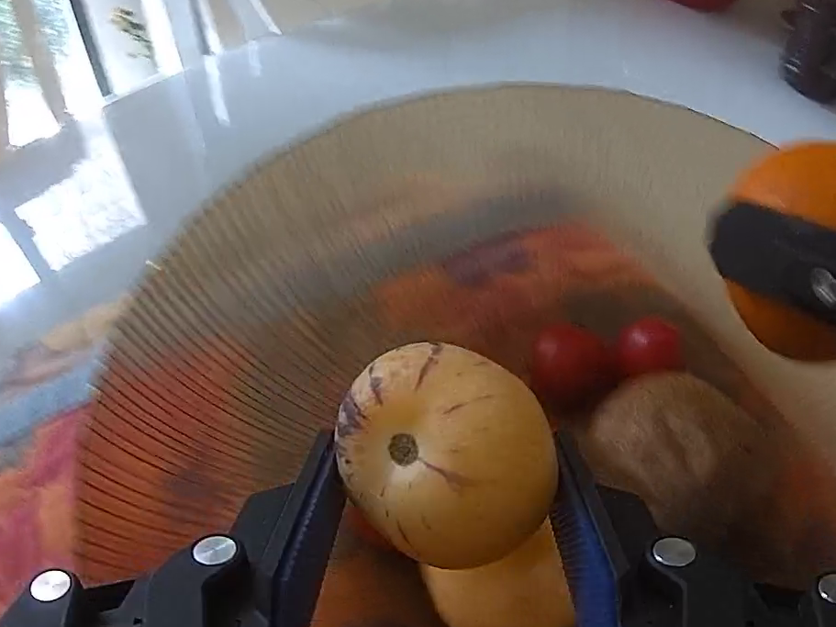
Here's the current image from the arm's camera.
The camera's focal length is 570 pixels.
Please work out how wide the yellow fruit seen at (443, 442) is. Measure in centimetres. About 4.3 centimetres, judging by the image.
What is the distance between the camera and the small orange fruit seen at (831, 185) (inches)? 4.3 inches, roughly.
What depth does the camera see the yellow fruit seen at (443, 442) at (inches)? I'd estimate 3.7 inches.
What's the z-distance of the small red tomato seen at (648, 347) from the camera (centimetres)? Around 18.5 centimetres.
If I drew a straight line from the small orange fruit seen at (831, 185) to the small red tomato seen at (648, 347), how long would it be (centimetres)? ~8.9 centimetres
